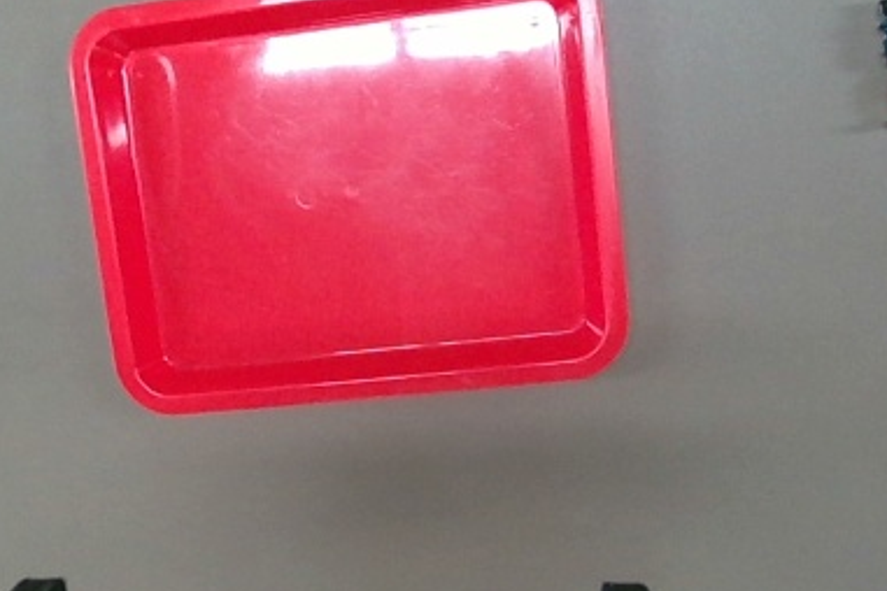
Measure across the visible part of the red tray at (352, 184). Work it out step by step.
Real size ≈ 33.3 cm
Opposite edges: (93, 222), (613, 157)
Size in the image = √((613 - 93)² + (222 - 157)²) = 524 px
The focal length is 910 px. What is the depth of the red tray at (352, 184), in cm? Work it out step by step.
Distance = focal length × real size / size in the image = 910 × 33.3 / 524 = 57.8 cm
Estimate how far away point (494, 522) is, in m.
0.61
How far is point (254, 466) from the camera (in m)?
0.62
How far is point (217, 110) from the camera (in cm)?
59.3
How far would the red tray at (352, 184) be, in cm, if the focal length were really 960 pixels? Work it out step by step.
Distance = focal length × real size / size in the image = 960 × 33.3 / 524 = 61.0 cm
